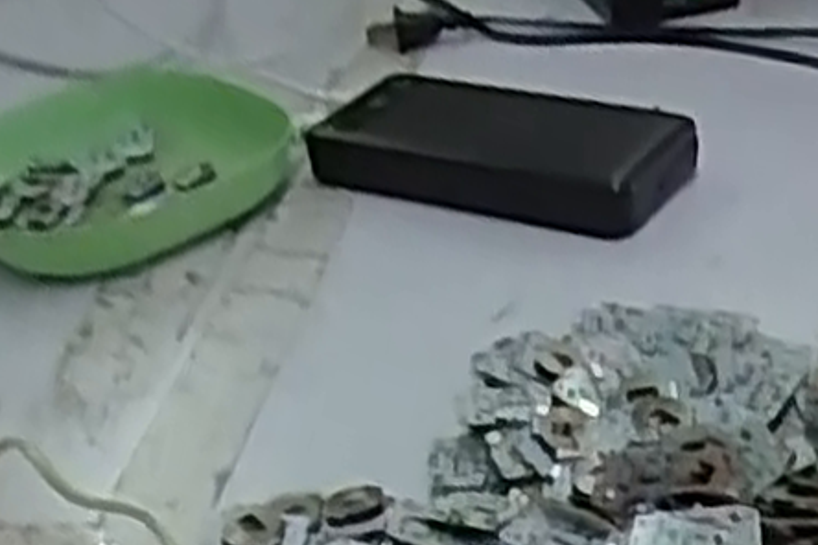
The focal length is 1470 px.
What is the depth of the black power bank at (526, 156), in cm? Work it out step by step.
Edges: (312, 126), (687, 183)
True span ≈ 16.0 cm
Span in the image = √((687 − 312)² + (183 − 126)²) = 379 px
Depth = focal length × true span ÷ span in the image = 1470 × 16.0 ÷ 379 = 62.1 cm
